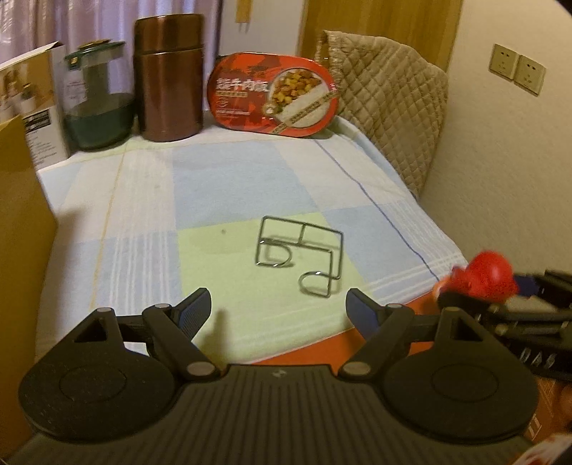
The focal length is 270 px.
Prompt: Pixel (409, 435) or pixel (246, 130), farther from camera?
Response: pixel (246, 130)

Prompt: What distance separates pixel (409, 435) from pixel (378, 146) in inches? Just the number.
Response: 25.2

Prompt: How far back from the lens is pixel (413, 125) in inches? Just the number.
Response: 23.2

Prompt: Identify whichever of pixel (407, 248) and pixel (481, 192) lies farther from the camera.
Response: pixel (481, 192)

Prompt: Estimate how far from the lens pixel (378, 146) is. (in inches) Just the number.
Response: 23.4

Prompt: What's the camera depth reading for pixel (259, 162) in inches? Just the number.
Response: 13.4

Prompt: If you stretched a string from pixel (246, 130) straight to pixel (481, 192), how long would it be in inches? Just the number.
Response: 26.3

